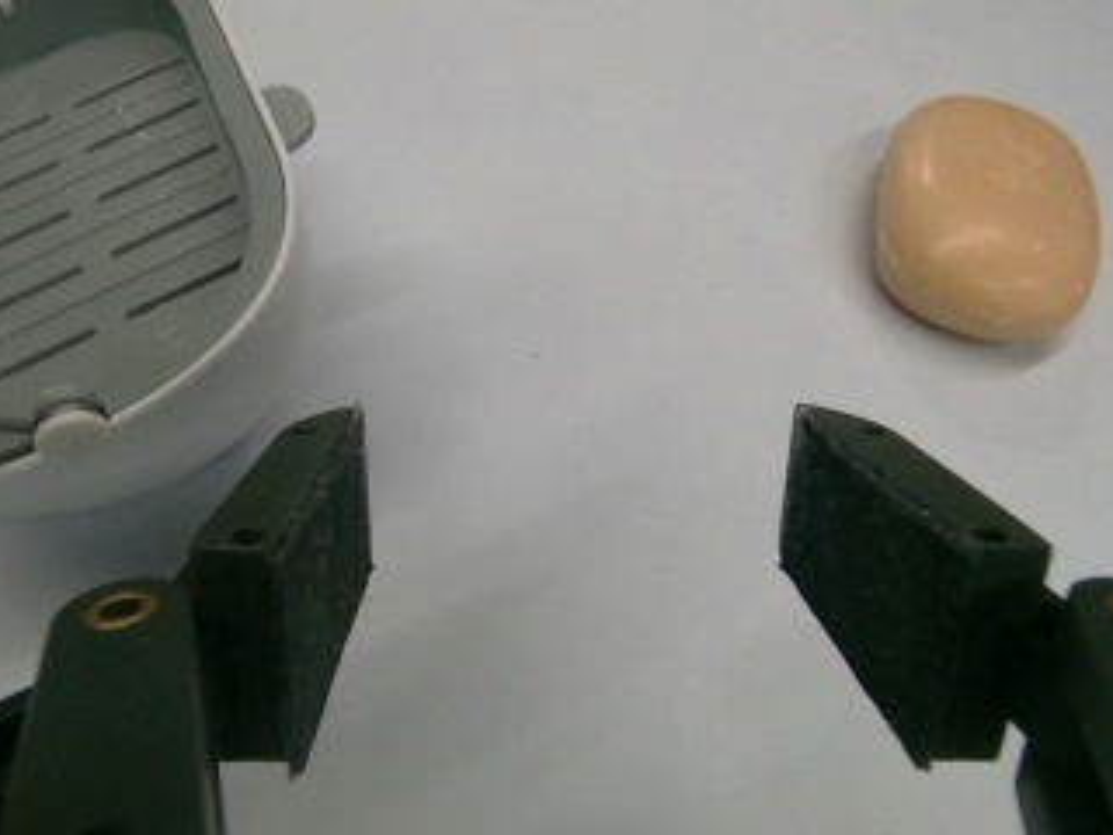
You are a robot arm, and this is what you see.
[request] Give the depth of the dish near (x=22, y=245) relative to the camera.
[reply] 14.6 cm
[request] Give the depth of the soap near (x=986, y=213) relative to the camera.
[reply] 19.4 cm
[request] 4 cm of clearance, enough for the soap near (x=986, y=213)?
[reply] no
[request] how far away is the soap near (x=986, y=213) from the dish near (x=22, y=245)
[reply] 22.5 cm
